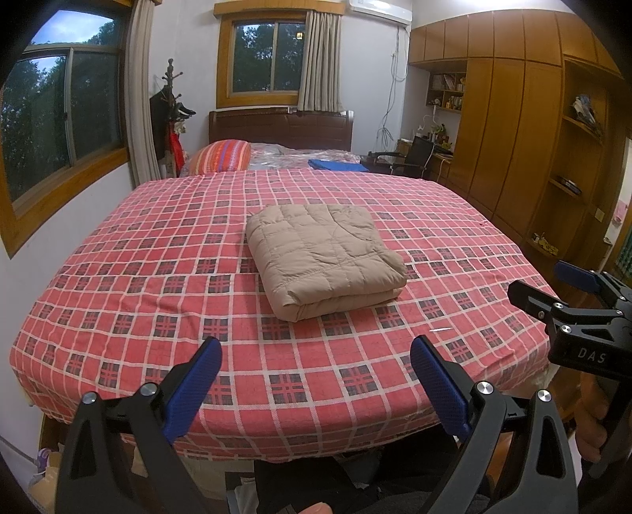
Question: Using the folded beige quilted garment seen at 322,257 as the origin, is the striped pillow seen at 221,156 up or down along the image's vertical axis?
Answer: up

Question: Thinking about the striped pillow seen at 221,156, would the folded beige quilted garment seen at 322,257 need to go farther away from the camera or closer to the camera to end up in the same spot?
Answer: farther

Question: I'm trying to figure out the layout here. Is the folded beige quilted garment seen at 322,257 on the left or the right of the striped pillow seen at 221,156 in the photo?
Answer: right

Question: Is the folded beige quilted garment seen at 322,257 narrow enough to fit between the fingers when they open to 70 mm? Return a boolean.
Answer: False

